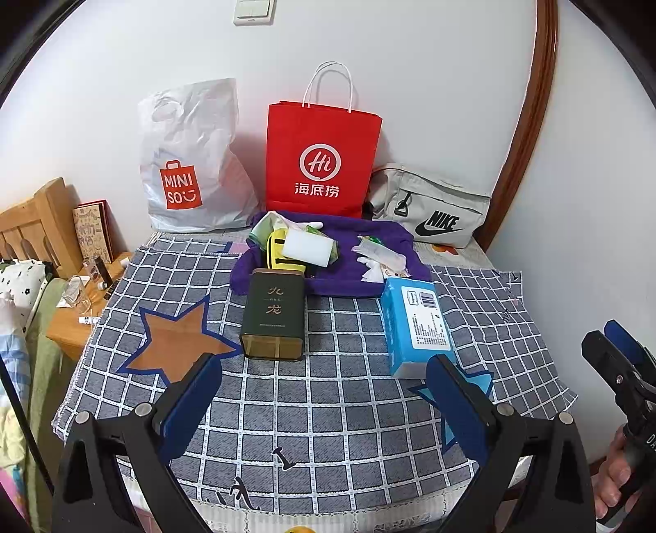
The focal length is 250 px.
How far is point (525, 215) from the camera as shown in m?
0.581

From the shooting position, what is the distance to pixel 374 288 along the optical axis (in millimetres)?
426

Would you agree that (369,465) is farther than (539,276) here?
No

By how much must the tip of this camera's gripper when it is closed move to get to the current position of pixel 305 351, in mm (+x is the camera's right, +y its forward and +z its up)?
(-27, 223, -60)

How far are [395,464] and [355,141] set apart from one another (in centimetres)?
55.6

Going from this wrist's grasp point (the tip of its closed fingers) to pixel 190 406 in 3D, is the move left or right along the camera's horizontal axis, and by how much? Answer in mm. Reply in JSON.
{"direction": "left", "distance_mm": 49}

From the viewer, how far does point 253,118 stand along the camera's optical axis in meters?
0.488

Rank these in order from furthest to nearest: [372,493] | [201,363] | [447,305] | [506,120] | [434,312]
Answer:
[506,120] > [447,305] > [434,312] > [372,493] > [201,363]

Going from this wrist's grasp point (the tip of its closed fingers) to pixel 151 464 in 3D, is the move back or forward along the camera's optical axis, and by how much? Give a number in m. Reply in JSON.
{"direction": "back", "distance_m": 0.089}

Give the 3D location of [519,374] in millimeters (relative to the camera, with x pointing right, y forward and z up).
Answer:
(377, 355, -174)

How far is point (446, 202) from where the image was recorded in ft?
1.806

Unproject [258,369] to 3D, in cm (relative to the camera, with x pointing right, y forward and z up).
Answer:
(-8.9, 32.1, -11.4)

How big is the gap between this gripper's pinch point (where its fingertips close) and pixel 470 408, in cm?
8.0

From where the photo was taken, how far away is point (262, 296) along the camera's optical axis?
1.090ft

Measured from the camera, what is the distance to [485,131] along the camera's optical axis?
530 mm

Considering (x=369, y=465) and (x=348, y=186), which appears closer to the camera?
(x=369, y=465)

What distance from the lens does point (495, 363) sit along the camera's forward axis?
0.372m

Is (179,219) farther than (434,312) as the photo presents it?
Yes

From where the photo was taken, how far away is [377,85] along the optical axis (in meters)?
0.454

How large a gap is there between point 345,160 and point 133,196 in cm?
62.5

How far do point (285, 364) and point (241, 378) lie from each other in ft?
0.210

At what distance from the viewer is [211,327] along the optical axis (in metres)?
0.347

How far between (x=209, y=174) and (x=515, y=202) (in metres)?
0.868

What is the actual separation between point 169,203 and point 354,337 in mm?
438

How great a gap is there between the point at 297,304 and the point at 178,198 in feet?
1.064

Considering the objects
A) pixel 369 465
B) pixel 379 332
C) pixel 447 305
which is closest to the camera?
pixel 369 465

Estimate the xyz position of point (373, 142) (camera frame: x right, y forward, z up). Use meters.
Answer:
(0.102, 0.453, 0.294)
